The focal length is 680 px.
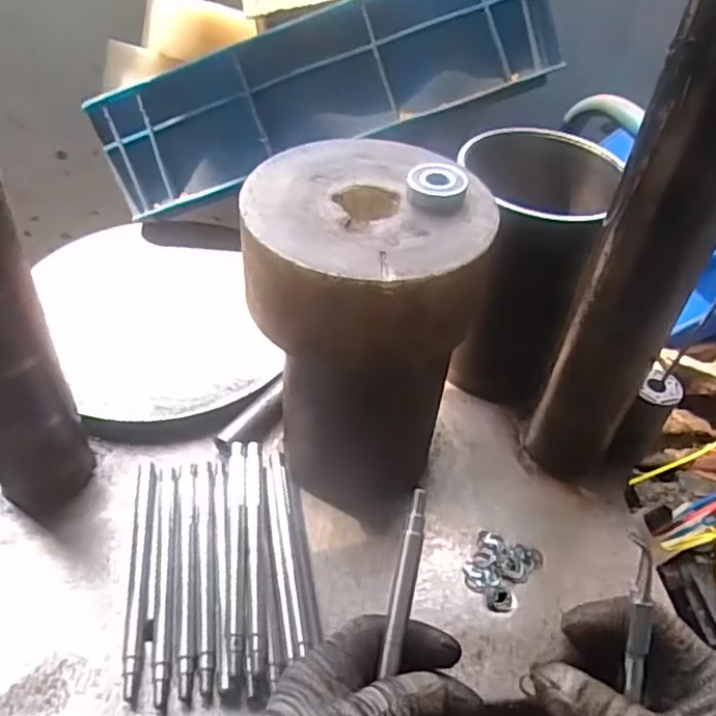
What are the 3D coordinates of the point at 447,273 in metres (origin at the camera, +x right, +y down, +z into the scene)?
(0.046, -0.044, 0.352)

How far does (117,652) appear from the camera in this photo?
0.411 metres

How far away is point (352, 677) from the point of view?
1.086 feet

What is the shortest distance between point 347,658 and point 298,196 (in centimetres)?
24.9

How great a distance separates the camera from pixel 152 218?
66.8cm

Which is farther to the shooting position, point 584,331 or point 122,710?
point 584,331

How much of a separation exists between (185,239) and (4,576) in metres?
0.366

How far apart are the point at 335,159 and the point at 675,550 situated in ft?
1.391

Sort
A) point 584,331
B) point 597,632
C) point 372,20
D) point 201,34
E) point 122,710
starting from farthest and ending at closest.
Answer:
1. point 201,34
2. point 372,20
3. point 584,331
4. point 122,710
5. point 597,632

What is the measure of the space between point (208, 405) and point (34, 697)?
22.4cm

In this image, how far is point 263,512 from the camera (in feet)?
1.534

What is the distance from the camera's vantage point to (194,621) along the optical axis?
0.422 meters

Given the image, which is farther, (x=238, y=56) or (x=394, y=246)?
(x=238, y=56)

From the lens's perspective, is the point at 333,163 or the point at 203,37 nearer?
the point at 333,163

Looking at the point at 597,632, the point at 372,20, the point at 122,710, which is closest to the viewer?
the point at 597,632

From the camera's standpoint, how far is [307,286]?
348 mm

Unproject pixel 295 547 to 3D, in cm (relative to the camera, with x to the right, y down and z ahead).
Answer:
(-4.2, 12.7, 45.5)

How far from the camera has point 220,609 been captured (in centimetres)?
42.3

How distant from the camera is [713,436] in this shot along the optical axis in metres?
0.684

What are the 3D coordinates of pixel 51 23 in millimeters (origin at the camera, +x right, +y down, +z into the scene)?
(-370, -403, 819)

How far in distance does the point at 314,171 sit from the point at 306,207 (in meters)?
0.040

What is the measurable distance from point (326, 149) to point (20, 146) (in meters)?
0.652

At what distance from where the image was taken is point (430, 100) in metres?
0.619
